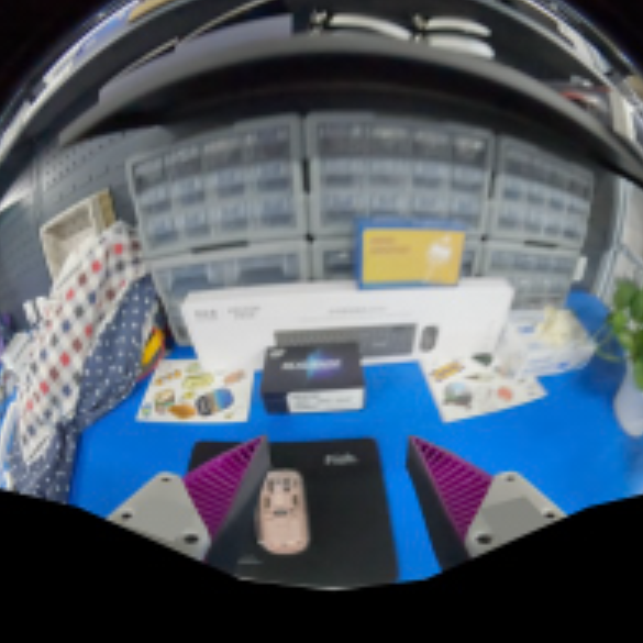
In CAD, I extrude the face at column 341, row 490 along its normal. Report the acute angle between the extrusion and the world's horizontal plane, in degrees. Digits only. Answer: 90
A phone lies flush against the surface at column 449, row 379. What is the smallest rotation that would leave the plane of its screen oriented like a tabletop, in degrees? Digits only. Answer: 1
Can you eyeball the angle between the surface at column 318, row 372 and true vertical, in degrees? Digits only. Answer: 86
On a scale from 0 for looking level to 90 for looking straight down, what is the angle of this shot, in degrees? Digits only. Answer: 35
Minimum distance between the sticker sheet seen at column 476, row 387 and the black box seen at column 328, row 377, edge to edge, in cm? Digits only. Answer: 11.2
